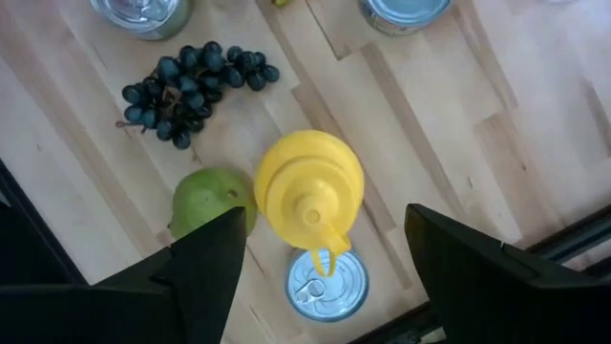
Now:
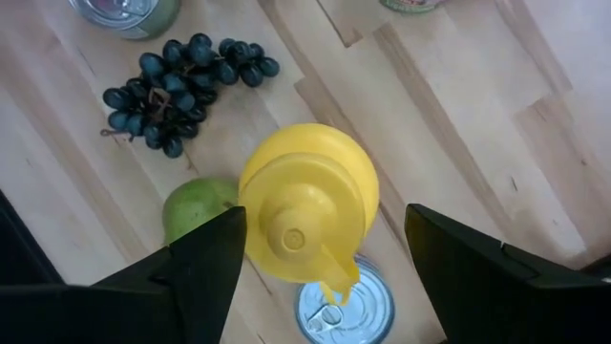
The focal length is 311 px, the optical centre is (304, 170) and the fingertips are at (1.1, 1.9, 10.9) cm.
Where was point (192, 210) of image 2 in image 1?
[202, 195]
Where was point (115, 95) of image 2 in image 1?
[133, 91]
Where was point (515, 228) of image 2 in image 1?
[469, 220]
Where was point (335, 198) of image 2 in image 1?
[337, 190]
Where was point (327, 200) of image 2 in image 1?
[332, 192]
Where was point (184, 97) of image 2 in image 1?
[195, 97]
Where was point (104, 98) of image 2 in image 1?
[123, 94]
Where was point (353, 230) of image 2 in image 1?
[349, 214]
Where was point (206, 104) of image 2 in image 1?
[212, 102]
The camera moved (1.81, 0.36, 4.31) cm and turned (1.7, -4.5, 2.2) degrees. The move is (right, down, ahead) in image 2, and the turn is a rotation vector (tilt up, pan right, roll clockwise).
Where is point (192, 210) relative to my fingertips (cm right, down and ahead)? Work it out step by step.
In image 1: (202, 195)
Lens distortion: small
Without the rotation = (202, 195) rotated by (-1.7, 4.5, -2.2) degrees = (229, 207)
Disparity in x = 229 − 192 = 37 px
Pixels from centre = 229 − 304 = -75 px
Depth = (focal length × move right − pixels from centre × move ahead) / disparity = (311 × 1.81 − (-75) × 4.31) / 37 = (562.91 − (-323.25)) / 37 = 886.16 / 37 = 24.0 cm
Right of the camera = (x − centre x) × depth / focal length = (192 − 304) × 24.0 / 311 = -8.6 cm
Down from the camera = (y − centre y) × depth / focal length = (210 − 170) × 24.0 / 311 = 3.1 cm
Offset = (right, down, depth) − fingertips = (-8.6, 3.1, 24.0) − (1.1, 1.9, 10.9) = (-9.7, 1.2, 13.1) cm
Would closing now pinch that exact spot? no
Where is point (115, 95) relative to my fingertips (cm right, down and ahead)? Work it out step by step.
In image 1: (133, 91)
Lens distortion: small
Without the rotation = (133, 91) rotated by (-1.7, 4.5, -2.2) degrees = (162, 109)
Disparity in x = 162 − 115 = 47 px
Pixels from centre = 162 − 304 = -142 px
Depth = (focal length × move right − pixels from centre × move ahead) / disparity = (311 × 1.81 − (-142) × 4.31) / 47 = (562.91 − (-612.02)) / 47 = 1174.93 / 47 = 25.0 cm
Right of the camera ≈ -15.3 cm
Down from the camera ≈ -6.1 cm
Offset = (right, down, depth) − fingertips = (-15.3, -6.1, 25.0) − (1.1, 1.9, 10.9) = (-16.4, -8.0, 14.1) cm
Would closing now pinch that exact spot? no
